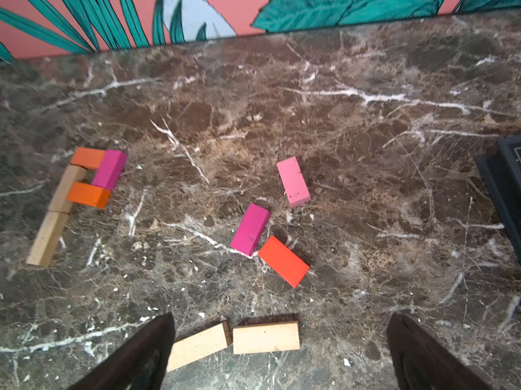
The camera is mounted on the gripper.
Comparing distances from the fingertips to the pink block near <254, 221> and to the magenta block near <113, 163>, the shorter one belongs to the pink block.
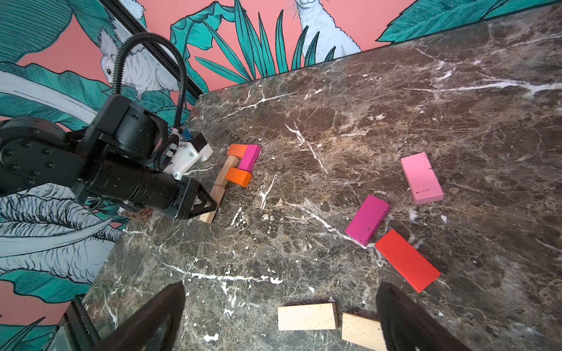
Comparing distances from the fingertips to the pink brick near <252, 151> and to the pink block near <426, 189>, the shorter one belongs to the pink block.
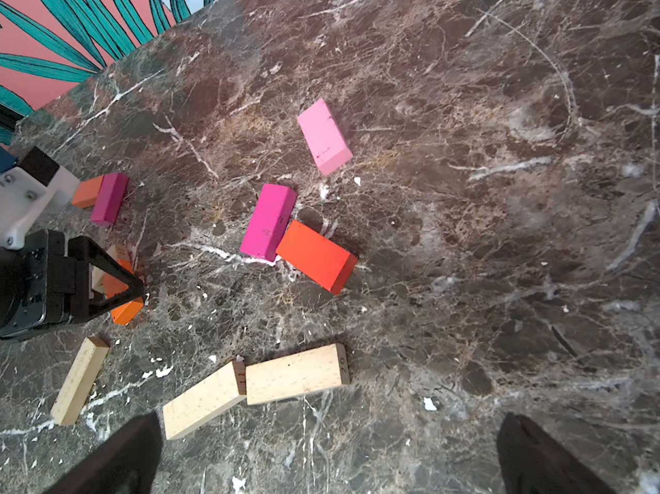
Comparing distances from the fingertips to the magenta block near <277, 199> and to the orange block near <311, 253>, the shorter one belongs to the orange block.
